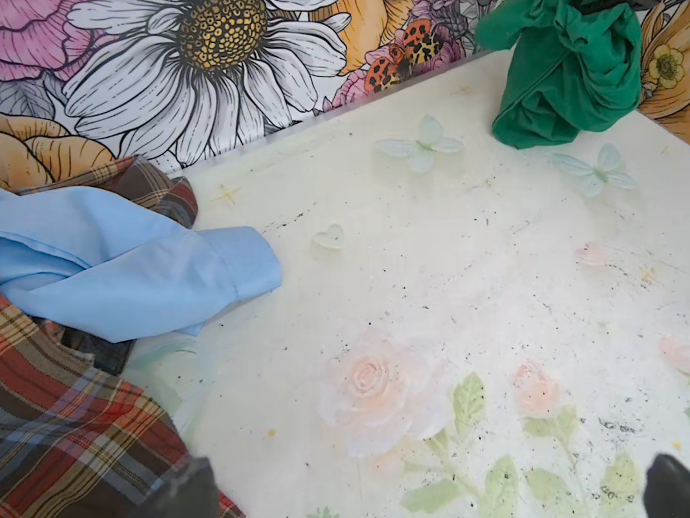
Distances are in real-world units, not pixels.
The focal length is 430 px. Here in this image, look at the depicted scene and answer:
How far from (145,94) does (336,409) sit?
37.6cm

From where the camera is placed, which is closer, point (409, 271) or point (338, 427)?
point (338, 427)

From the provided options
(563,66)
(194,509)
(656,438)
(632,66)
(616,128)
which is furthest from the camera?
(616,128)

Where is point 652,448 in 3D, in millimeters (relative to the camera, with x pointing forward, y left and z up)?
(339, -267, -155)

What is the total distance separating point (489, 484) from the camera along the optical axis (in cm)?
34.2

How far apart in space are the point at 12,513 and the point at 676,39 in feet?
2.958

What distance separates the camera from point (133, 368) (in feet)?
1.412

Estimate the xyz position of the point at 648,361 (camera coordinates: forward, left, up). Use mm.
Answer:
(381, -297, -96)

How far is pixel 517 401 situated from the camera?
375 mm

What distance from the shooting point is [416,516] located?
13.29 inches

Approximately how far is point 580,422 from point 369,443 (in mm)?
186

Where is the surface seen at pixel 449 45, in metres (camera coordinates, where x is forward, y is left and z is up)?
(0.693, -0.176, 0.334)

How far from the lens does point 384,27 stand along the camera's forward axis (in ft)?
1.995

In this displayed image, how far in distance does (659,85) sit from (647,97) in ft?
0.091

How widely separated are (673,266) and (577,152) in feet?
0.641

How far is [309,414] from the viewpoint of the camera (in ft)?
1.280

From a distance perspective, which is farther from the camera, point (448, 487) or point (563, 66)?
point (563, 66)

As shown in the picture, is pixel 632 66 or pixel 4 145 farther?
pixel 4 145

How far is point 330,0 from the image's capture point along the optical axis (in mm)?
545

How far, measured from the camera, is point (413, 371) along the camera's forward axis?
40.2 cm

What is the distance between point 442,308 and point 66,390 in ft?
0.981

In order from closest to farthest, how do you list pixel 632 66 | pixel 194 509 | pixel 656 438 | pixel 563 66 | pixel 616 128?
pixel 194 509 < pixel 656 438 < pixel 632 66 < pixel 563 66 < pixel 616 128

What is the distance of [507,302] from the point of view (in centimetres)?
43.2
